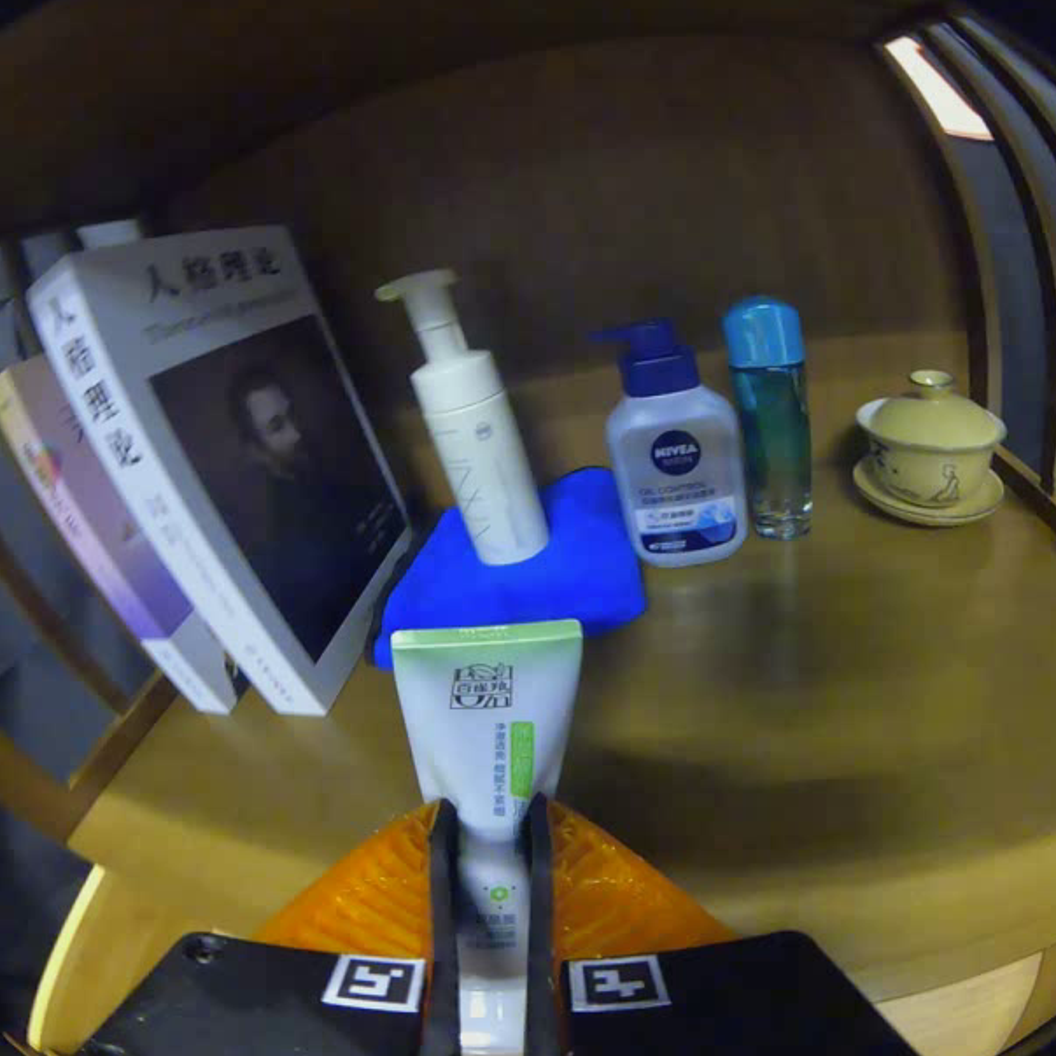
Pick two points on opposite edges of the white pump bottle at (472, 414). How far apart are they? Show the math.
True span ~ 4.3 cm
Edge pixels: (428, 431), (509, 402)
Span in the image = sqrt((509 - 428)**2 + (431 - 402)**2) = 86 px
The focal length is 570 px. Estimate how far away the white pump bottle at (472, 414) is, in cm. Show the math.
Depth = focal length * true span / span in the image = 570 * 4.3 / 86 = 28.5 cm
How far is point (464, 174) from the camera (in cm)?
26.2
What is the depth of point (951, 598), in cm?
20.4
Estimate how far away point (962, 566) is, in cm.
21.6
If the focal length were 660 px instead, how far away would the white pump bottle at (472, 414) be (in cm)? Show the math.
Depth = focal length * true span / span in the image = 660 * 4.3 / 86 = 33.0 cm
